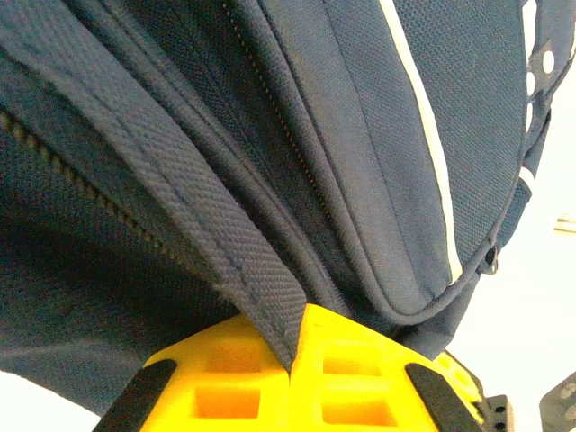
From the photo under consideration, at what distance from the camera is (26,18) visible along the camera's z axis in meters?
0.04

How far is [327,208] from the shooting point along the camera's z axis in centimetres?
9.2

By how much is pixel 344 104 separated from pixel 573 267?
0.80 m

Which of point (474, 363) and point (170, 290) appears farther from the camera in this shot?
point (474, 363)

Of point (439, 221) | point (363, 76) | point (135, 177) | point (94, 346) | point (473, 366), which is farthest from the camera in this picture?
point (473, 366)

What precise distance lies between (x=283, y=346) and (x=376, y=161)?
62mm

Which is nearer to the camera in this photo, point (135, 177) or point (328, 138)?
point (135, 177)

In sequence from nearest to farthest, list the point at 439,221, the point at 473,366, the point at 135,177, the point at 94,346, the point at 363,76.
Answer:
the point at 135,177 → the point at 94,346 → the point at 363,76 → the point at 439,221 → the point at 473,366

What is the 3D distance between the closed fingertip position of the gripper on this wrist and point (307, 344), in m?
0.03

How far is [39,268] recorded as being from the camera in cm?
6.7

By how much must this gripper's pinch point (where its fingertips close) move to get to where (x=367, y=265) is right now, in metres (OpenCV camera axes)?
(0.023, -0.015, 0.009)

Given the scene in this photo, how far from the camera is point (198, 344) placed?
7.0 centimetres

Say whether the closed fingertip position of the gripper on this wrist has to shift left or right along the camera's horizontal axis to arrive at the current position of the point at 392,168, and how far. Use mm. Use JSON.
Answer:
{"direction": "right", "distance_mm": 32}

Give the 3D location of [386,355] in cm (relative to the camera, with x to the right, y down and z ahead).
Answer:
(1.9, 2.7, 6.6)

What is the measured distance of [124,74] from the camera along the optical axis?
53 millimetres

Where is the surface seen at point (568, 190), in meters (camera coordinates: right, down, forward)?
(0.512, -0.044, 0.634)

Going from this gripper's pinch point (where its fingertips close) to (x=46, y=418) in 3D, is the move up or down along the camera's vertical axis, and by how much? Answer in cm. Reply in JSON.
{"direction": "down", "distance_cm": 5.0}

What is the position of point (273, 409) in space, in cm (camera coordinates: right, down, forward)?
(-0.2, 2.9, 5.2)

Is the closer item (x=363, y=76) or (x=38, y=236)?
(x=38, y=236)

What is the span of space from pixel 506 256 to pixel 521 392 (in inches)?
11.09

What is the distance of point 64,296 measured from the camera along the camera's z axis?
0.228 feet

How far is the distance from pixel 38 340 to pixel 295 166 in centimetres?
6.5

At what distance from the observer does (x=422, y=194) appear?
0.12 metres

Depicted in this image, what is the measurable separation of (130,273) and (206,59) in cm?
4.5

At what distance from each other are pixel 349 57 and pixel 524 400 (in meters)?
0.72

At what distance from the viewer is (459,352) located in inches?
17.25

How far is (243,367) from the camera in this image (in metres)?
0.07
